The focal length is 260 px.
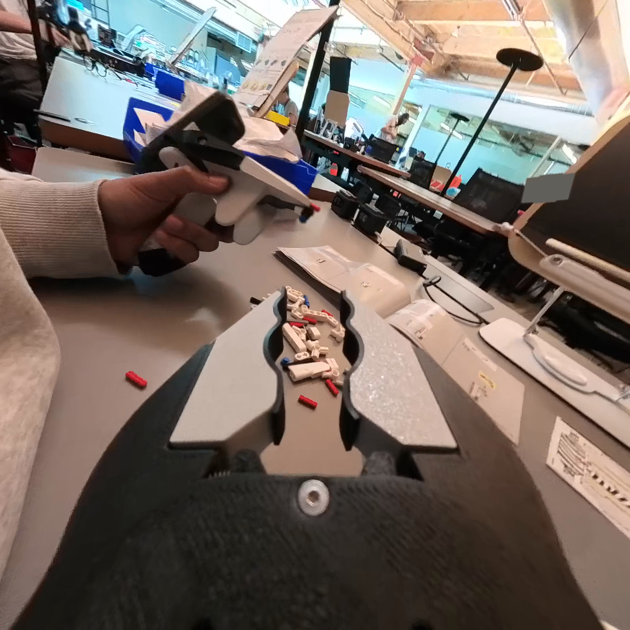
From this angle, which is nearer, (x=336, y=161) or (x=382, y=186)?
(x=382, y=186)

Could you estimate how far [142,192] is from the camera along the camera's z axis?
21.6 cm

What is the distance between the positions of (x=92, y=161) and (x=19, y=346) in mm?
447

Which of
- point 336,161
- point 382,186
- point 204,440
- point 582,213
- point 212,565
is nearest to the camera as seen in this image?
point 212,565

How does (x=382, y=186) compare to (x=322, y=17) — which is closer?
(x=322, y=17)

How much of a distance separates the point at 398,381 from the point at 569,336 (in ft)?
7.298

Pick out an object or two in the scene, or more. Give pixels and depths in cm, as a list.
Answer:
- blue bin (289,167): 48.1 cm
- red pin (136,379): 17.7 cm
- monitor stand (546,352): 43.3 cm

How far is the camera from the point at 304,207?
0.221 m

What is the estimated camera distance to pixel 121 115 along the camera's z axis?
2.118 ft

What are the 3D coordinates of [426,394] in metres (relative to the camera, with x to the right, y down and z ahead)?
(0.032, 0.023, 0.075)

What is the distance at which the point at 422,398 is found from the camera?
0.074m

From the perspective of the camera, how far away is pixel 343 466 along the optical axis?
182mm

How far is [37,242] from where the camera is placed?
19.4cm

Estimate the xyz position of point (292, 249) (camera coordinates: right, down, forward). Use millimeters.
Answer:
(-36, -102, 413)

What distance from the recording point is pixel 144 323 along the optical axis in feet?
0.726

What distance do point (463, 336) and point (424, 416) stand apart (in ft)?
1.137

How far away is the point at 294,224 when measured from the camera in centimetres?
54.5

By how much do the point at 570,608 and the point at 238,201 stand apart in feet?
0.821
